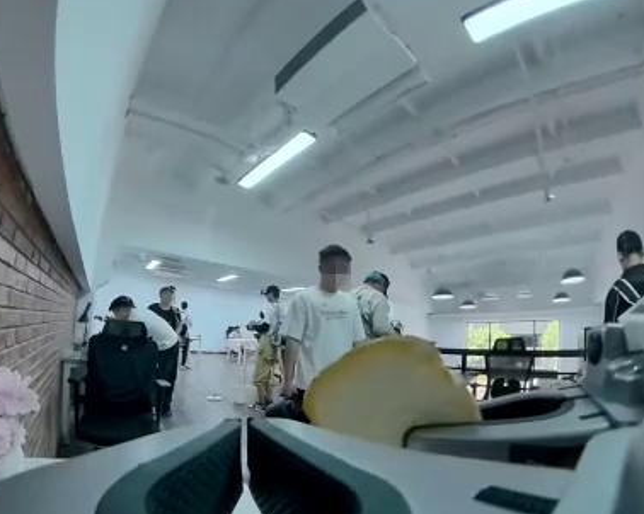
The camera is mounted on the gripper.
Identify the one closer to the camera: the point at [181, 220] or the point at [79, 407]. Reply in plain English.
The point at [79, 407].
What depth does the camera see the point at [438, 220] at? I need it in m. Reply in plain English.
It's 5.03 m away.
Length of the straight line joining the point at [263, 227] and the point at [438, 220]? I need it in m. Reply in plain English.
Around 3.31 m.
